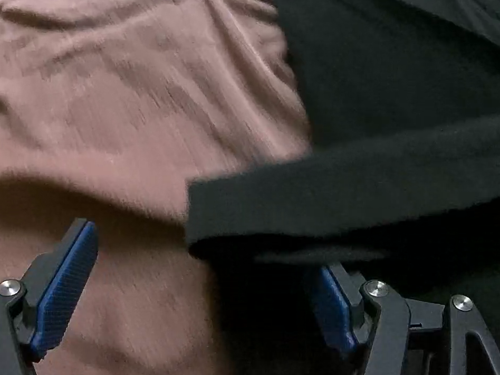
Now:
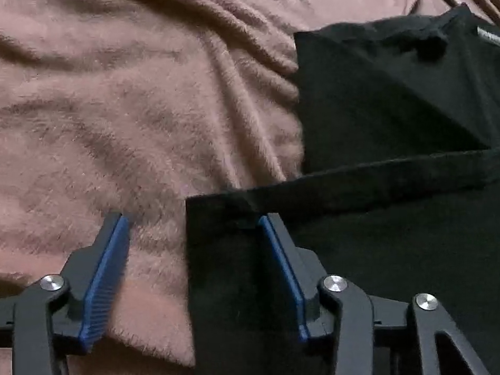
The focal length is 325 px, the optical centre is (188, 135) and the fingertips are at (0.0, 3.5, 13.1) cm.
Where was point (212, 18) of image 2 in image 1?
out of view
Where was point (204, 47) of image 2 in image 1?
out of view
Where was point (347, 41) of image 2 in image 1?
out of view
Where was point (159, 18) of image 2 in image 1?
out of view
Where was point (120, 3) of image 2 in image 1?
out of view
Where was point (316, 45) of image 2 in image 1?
out of view
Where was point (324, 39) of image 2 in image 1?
out of view
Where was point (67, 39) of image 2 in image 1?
[91, 6]
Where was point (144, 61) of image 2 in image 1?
[151, 9]
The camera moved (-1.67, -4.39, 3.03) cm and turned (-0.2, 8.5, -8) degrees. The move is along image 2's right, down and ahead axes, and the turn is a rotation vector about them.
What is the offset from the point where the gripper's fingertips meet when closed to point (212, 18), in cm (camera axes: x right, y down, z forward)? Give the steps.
Match in image 1: out of view, so can't triangulate
Estimated depth ≈ 14.8 cm
Right of the camera ≈ 1.2 cm
Down from the camera ≈ -5.6 cm
Offset = (right, down, depth) − fingertips = (1.2, -5.6, 14.8) − (0.0, 3.5, 13.1) = (1.2, -9.1, 1.7) cm
Between the fingers? no
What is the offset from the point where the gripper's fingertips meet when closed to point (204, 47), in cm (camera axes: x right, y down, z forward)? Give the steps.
Match in image 1: out of view, so can't triangulate
Estimated depth ≈ 14.3 cm
Right of the camera = (x − centre x) × depth ÷ focal length = (204 − 188) × 14.3 ÷ 325 = 0.7 cm
Down from the camera = (y − centre y) × depth ÷ focal length = (47 − 135) × 14.3 ÷ 325 = -3.9 cm
Offset = (right, down, depth) − fingertips = (0.7, -3.9, 14.3) − (0.0, 3.5, 13.1) = (0.7, -7.4, 1.2) cm
Between the fingers? no
